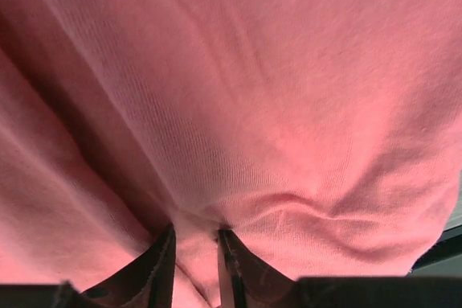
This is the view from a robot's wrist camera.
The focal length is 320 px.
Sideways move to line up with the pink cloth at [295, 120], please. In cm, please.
right by 3 cm
